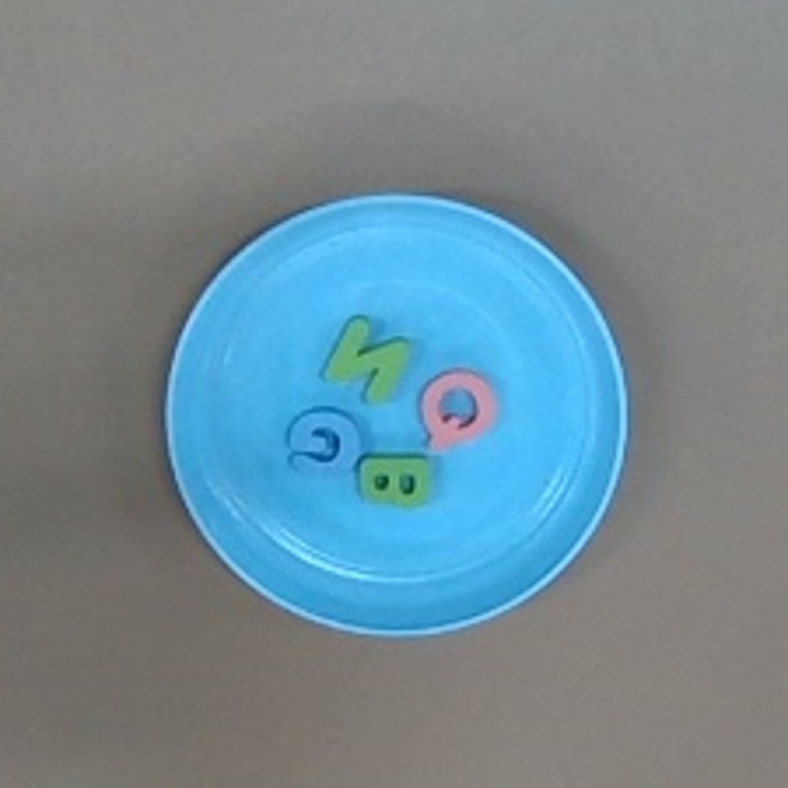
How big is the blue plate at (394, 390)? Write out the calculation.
True span ≈ 19.7 cm
Opposite edges: (169, 416), (625, 416)
Apparent span = 625 - 169 = 456 px
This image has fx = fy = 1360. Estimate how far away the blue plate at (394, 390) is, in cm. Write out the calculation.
Distance = focal length × true span / apparent span = 1360 × 19.7 / 456 = 58.8 cm
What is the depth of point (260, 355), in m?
0.596
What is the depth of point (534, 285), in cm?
58.1
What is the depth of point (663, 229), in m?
0.581
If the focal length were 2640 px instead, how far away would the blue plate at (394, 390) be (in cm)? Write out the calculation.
Distance = focal length × true span / apparent span = 2640 × 19.7 / 456 = 114.1 cm
